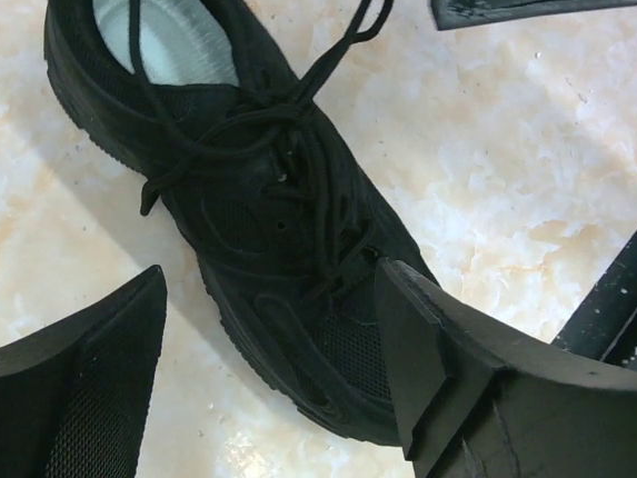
**Question:** Which side, left or right, should the arm veer to avoid clipping the shoe located at (x=181, y=91)?
**Answer:** right

**Question:** To centre the smooth pale insole located at (x=185, y=41) in the photo, should the camera be panned right or left?
**Answer:** left

